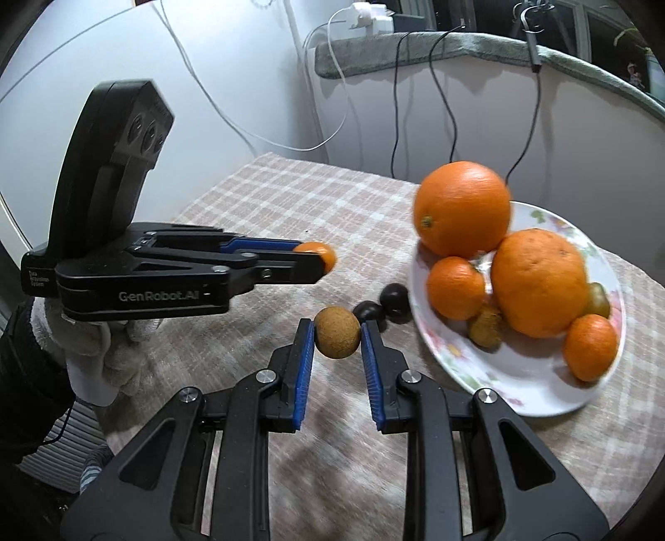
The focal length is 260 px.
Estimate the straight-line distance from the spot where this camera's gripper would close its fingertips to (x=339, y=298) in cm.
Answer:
7.0

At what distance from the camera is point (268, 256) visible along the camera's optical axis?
0.134 meters

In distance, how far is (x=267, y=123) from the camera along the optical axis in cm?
45.2

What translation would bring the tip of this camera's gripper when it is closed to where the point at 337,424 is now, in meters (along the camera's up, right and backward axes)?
(-0.059, 0.000, -0.001)

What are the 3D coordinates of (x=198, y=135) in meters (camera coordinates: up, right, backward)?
(0.219, -0.234, -0.355)

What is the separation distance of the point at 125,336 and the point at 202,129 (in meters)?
0.380

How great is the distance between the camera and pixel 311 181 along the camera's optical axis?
0.337 meters

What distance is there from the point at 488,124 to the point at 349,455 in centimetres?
45.7

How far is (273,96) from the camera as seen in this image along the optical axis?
431mm

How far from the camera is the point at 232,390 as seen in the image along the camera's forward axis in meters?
0.069

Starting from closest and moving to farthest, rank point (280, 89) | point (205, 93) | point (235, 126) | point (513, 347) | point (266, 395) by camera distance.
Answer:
1. point (266, 395)
2. point (513, 347)
3. point (205, 93)
4. point (235, 126)
5. point (280, 89)

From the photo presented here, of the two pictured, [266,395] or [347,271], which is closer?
[266,395]

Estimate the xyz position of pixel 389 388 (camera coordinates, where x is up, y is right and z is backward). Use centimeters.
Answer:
(-4.0, 1.8, -7.5)

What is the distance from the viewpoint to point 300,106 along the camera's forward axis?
0.493 meters

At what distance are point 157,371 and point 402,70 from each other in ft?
1.749

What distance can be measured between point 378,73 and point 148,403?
56.4cm

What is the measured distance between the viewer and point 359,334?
12.3 centimetres

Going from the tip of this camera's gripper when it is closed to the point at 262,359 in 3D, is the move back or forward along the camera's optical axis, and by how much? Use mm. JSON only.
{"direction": "forward", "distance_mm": 41}

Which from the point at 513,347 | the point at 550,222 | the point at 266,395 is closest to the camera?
the point at 266,395

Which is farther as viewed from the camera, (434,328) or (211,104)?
(211,104)

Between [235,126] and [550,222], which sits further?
[235,126]

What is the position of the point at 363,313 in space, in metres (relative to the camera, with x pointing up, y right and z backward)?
(-0.033, 0.019, -0.164)

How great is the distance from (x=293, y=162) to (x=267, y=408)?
0.395 meters

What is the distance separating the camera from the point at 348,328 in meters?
0.118

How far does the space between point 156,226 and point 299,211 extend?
16.9cm

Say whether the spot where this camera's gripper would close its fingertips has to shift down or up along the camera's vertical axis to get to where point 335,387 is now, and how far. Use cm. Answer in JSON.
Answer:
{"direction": "down", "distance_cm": 4.2}

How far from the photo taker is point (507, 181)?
0.357m
